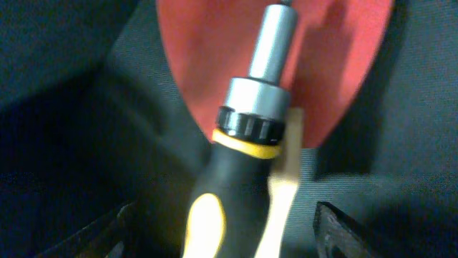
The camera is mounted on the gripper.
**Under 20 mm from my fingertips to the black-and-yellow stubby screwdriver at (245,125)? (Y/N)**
N

